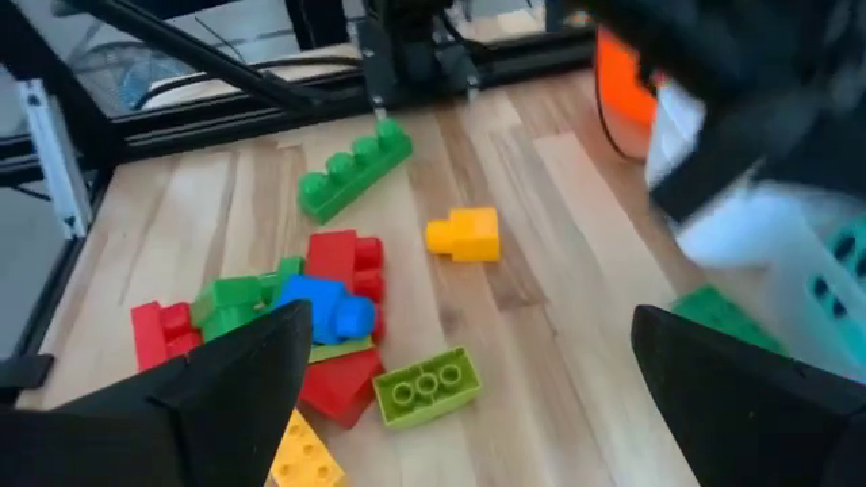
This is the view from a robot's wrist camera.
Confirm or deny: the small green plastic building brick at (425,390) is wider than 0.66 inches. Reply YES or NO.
YES
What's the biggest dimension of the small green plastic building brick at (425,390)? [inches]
2.5 inches
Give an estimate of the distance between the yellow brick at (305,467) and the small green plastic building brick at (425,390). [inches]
3.3 inches
